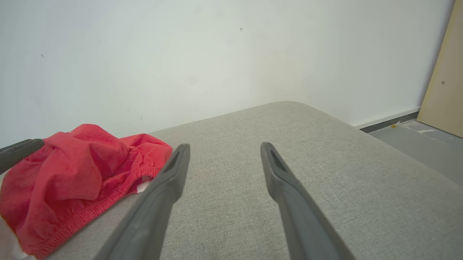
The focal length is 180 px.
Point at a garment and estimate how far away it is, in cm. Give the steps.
Position in the image: (89, 168)
Edge pixels: (52, 135), (105, 210)
Apparent span = sqrt((105 - 52)^2 + (210 - 135)^2) = 92 px
Physical span: about 11.6 cm
Depth = focal length * physical span / apparent span = 180 * 11.6 / 92 = 22.7 cm
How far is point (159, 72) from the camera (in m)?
0.563
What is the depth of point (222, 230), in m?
0.200
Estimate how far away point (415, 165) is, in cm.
25.0
